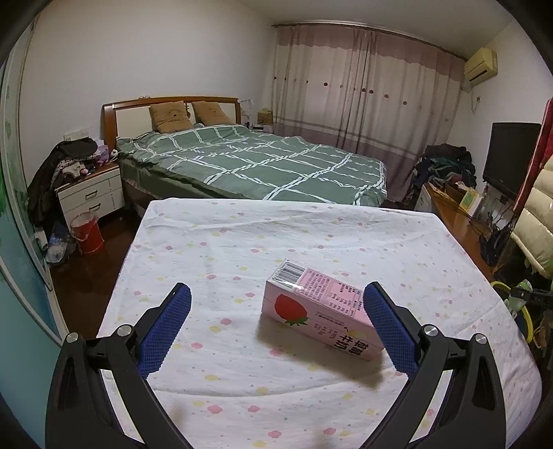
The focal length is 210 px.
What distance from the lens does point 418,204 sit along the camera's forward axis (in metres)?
1.809

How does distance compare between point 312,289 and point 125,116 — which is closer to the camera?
point 312,289

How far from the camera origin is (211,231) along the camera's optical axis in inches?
11.66

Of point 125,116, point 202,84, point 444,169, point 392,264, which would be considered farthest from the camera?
point 202,84

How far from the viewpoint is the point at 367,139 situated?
8.472ft

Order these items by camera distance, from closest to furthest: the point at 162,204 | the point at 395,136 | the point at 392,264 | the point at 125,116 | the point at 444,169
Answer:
1. the point at 392,264
2. the point at 162,204
3. the point at 125,116
4. the point at 444,169
5. the point at 395,136

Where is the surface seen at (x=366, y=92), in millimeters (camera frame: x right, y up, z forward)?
(1270, 1880, 2302)

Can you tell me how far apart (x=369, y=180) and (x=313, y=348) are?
1.320 meters

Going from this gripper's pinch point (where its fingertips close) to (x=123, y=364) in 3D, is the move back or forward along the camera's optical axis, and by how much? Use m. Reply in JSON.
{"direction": "back", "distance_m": 0.086}

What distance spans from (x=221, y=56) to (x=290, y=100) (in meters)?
1.285

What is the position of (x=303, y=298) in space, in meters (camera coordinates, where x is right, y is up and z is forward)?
(0.023, -0.057, 0.164)

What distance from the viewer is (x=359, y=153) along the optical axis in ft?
8.882

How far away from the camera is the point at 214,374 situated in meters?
0.138

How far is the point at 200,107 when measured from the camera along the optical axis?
207.5 cm

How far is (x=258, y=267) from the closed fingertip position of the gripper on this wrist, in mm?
129

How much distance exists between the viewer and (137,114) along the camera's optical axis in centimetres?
149.8

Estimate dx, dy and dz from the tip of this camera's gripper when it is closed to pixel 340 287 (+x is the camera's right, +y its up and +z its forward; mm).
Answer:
(57, -17, 43)

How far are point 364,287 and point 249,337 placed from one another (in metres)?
0.156

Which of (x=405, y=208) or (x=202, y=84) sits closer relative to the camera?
(x=202, y=84)

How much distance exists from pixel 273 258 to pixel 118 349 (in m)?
0.230

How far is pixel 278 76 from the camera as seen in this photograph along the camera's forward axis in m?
2.778

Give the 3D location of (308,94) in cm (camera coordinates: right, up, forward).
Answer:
(51.6, 199.8, 271.5)

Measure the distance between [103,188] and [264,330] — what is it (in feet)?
5.723

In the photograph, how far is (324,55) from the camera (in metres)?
2.308

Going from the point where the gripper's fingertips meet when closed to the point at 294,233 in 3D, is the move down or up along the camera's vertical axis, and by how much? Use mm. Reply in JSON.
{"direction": "up", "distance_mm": 26}

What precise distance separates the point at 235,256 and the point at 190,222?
97 mm

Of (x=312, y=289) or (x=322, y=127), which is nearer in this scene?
(x=312, y=289)
